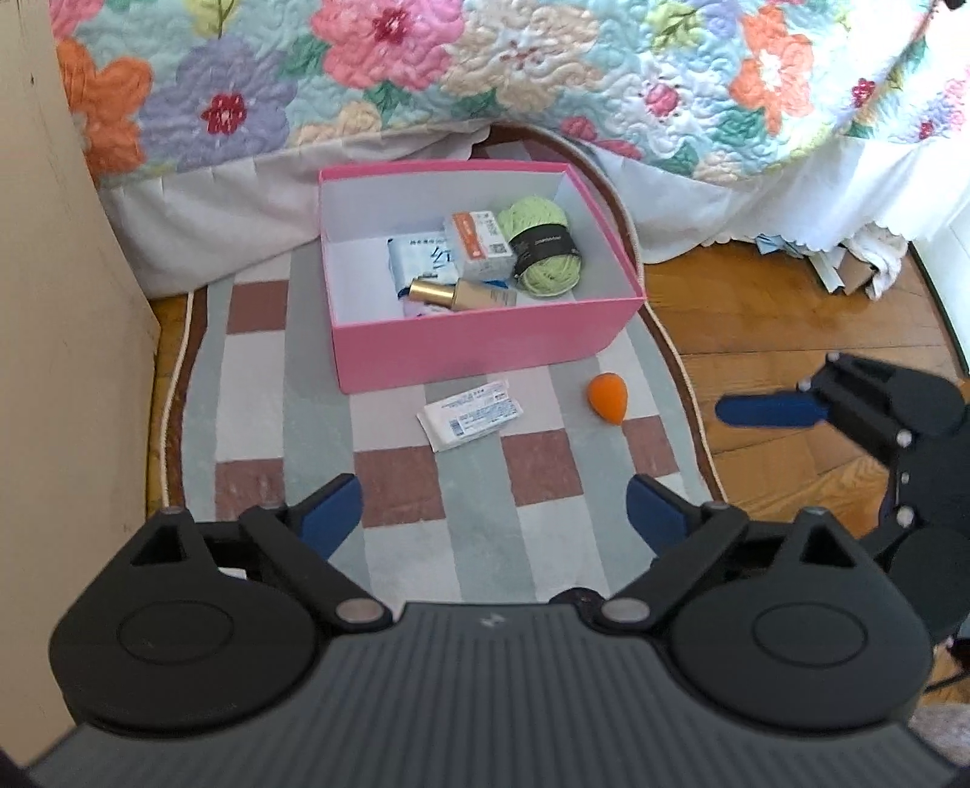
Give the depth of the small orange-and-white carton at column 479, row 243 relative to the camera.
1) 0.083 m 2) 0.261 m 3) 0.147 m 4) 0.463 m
4

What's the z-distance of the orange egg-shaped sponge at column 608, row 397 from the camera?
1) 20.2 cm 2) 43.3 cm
2

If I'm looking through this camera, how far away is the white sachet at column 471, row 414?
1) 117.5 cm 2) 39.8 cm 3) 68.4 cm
2

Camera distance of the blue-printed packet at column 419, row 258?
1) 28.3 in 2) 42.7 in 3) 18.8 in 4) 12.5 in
3

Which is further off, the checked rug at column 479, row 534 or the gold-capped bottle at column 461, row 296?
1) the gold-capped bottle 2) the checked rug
1

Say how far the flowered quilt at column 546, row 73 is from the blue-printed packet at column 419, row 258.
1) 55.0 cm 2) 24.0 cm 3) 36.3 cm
2

